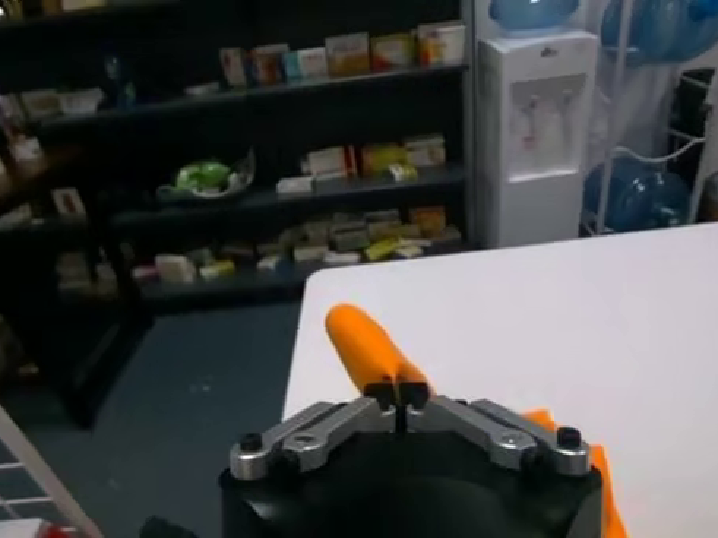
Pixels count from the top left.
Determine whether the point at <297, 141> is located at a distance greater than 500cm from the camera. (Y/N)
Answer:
N
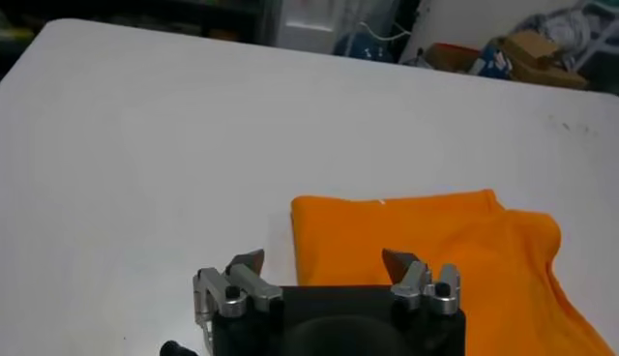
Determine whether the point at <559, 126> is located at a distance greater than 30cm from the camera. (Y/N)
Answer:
Y
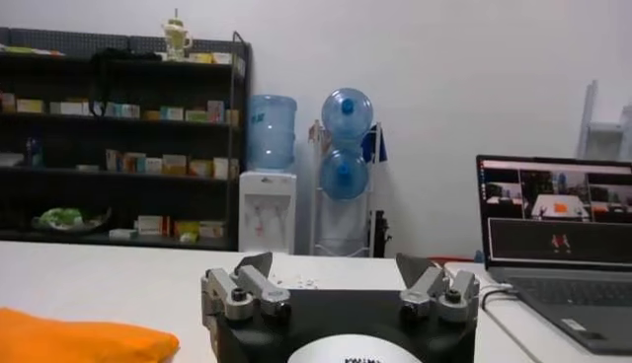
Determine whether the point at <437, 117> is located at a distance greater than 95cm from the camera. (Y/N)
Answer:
Y
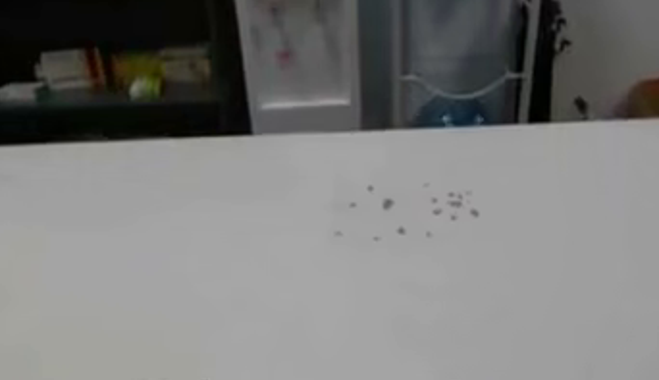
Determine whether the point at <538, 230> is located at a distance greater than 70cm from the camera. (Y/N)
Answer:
N
